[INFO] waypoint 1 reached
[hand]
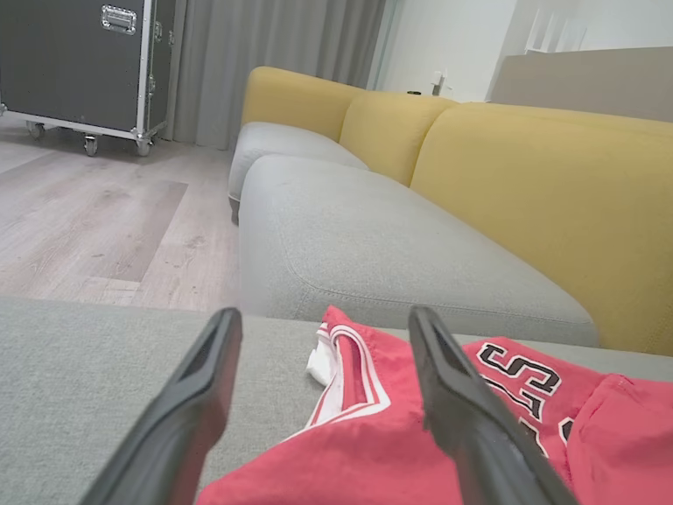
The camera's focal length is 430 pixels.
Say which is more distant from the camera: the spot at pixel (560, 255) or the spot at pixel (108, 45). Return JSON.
{"value": "spot at pixel (108, 45)"}
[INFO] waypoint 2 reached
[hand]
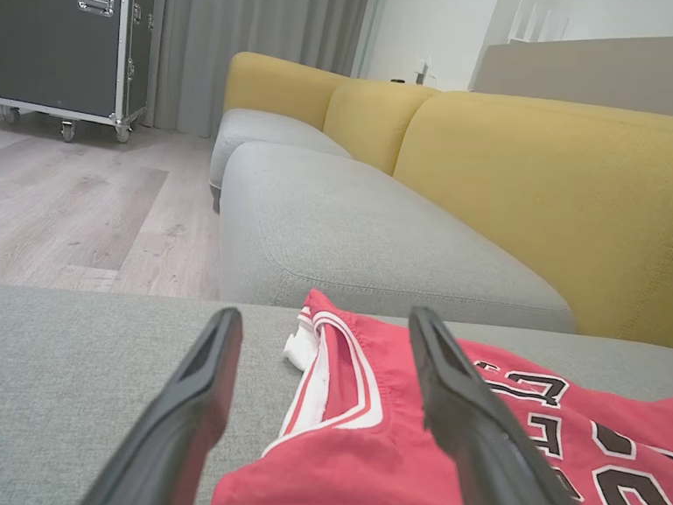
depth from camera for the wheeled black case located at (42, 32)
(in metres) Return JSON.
{"value_m": 1.97}
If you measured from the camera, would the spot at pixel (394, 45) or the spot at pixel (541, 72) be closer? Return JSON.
{"value": "spot at pixel (541, 72)"}
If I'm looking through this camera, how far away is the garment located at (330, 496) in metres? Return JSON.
{"value_m": 0.17}
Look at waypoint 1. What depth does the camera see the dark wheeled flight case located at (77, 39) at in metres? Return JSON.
{"value_m": 2.04}
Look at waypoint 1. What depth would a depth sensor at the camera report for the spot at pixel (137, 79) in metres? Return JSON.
{"value_m": 2.16}
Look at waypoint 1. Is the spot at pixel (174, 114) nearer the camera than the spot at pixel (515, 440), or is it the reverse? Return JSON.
{"value": "spot at pixel (515, 440)"}
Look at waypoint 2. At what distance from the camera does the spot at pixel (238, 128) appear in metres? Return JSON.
{"value_m": 1.80}
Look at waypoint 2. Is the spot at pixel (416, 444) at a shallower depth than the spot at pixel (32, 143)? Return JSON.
{"value": true}
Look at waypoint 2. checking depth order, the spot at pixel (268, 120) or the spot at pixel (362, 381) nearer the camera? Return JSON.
{"value": "spot at pixel (362, 381)"}
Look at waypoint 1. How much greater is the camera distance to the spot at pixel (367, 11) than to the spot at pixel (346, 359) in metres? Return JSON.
{"value_m": 3.02}
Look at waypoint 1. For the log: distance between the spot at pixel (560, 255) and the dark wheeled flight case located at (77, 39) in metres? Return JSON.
{"value_m": 2.29}
